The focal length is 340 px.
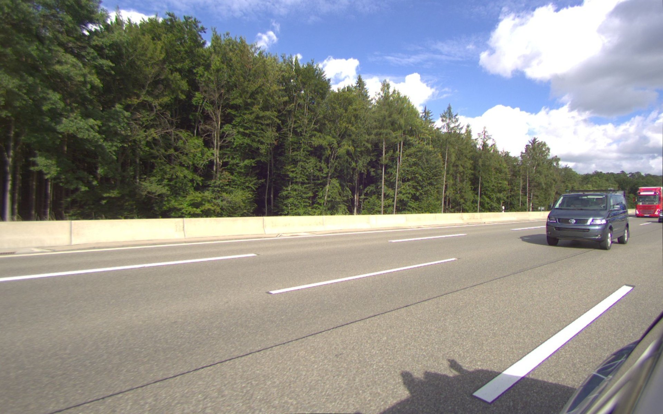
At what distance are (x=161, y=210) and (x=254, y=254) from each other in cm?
2791

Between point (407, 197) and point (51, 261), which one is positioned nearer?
point (51, 261)

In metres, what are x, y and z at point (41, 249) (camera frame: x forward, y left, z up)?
(10.23, 8.53, -1.35)

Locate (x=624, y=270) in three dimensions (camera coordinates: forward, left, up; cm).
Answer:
(781, -679, -149)

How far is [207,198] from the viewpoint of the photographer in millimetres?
36273

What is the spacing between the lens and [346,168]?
56.7m

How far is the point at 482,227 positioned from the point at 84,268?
2127cm

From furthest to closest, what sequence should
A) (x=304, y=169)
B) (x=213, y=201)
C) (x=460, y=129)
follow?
(x=460, y=129)
(x=304, y=169)
(x=213, y=201)

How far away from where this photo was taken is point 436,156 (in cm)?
6645

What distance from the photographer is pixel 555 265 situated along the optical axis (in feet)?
27.3

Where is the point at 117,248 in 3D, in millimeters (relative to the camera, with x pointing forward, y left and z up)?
(10729, 6555, -1367)

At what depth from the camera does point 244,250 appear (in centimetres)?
1044

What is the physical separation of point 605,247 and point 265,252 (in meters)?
11.7

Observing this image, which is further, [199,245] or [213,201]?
[213,201]

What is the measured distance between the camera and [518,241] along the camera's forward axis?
13.8 m

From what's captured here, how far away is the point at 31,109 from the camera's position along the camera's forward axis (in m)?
21.8

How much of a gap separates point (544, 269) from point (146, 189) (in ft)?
101

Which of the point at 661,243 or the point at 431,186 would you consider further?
the point at 431,186

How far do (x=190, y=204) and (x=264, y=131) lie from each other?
37.0 feet

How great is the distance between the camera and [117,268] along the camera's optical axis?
741 centimetres

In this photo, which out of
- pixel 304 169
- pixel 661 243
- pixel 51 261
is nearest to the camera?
pixel 51 261

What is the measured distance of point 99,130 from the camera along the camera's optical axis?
28912 mm

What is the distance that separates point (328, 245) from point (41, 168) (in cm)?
2138
